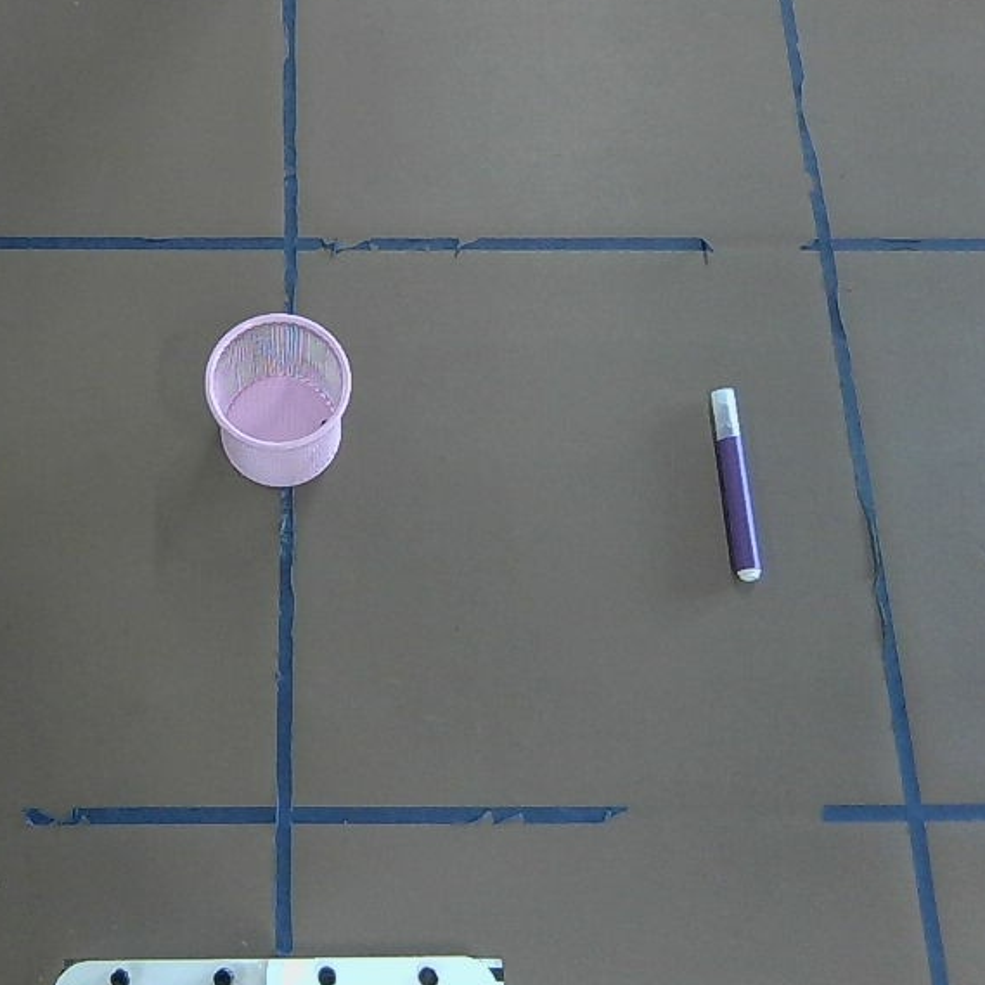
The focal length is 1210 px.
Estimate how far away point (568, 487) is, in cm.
83.3
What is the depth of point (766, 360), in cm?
86.7
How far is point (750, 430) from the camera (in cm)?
85.1
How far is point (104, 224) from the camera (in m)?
0.90
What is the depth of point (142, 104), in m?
0.94
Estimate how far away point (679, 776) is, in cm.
76.8
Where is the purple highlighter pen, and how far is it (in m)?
(738, 502), 0.824 m
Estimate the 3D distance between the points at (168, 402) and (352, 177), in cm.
22.5
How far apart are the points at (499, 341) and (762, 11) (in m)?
0.37
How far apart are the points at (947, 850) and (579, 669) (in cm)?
24.9
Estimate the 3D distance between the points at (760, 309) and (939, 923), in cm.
41.6
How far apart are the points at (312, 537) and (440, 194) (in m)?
0.28
